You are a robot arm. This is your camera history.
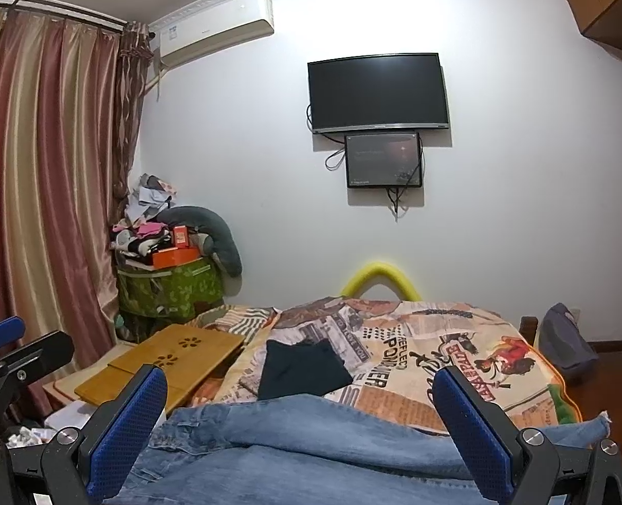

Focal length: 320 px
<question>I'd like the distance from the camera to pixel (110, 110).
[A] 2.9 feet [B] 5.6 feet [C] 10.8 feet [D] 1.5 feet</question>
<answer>B</answer>
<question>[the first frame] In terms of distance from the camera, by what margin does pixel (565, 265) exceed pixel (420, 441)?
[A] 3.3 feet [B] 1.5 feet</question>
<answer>A</answer>
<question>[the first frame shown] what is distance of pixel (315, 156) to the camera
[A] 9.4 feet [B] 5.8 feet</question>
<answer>B</answer>
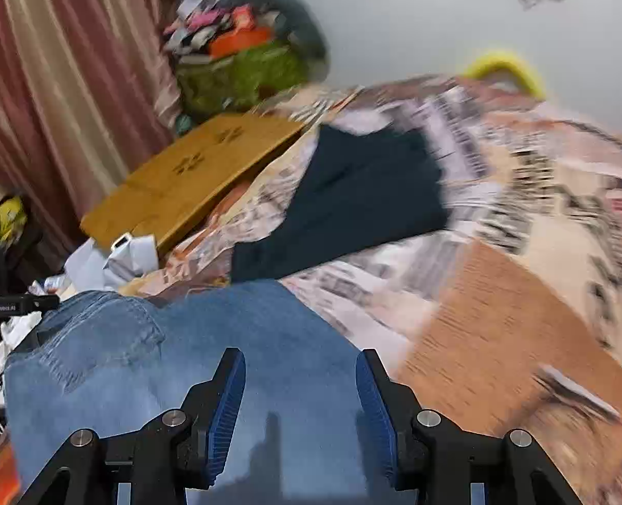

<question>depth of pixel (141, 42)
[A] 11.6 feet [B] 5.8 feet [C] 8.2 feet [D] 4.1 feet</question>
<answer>D</answer>
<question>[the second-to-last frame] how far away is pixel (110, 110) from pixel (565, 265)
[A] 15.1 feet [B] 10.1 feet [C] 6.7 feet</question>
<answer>B</answer>
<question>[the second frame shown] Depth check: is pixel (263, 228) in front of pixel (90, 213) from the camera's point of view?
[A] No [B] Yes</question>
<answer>B</answer>
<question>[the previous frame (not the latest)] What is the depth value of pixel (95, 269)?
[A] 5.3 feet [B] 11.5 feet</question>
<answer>A</answer>
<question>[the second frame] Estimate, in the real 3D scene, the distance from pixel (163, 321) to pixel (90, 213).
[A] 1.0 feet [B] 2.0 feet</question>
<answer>B</answer>
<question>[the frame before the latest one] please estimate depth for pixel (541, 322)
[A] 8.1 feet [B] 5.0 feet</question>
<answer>B</answer>
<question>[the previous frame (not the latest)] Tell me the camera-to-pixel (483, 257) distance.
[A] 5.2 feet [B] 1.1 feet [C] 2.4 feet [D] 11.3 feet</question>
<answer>A</answer>
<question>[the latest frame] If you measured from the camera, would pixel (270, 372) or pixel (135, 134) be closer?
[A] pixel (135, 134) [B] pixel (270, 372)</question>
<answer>B</answer>
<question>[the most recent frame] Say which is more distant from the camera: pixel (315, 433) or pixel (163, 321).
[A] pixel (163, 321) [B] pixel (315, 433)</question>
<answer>A</answer>
